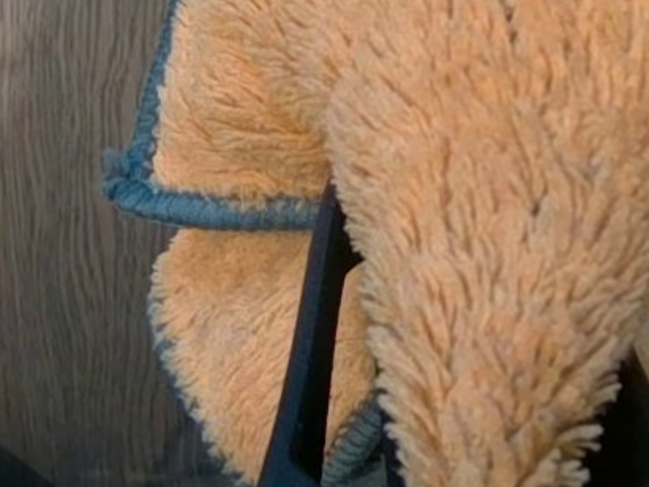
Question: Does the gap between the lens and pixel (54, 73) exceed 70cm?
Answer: no

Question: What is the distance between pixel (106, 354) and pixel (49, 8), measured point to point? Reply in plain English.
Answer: Best guess: 18.2cm.

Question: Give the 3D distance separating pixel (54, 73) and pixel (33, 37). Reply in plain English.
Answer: Roughly 1.9cm in a straight line.

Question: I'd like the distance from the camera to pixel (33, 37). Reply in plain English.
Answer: I'd estimate 46.4cm.

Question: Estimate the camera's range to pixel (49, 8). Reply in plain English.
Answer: The depth is 45.8cm.

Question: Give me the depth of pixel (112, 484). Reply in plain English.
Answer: About 57.2cm.

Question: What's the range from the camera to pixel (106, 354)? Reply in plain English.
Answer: Estimated at 53.6cm.

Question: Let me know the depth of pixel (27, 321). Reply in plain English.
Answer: Somewhere near 53.0cm.

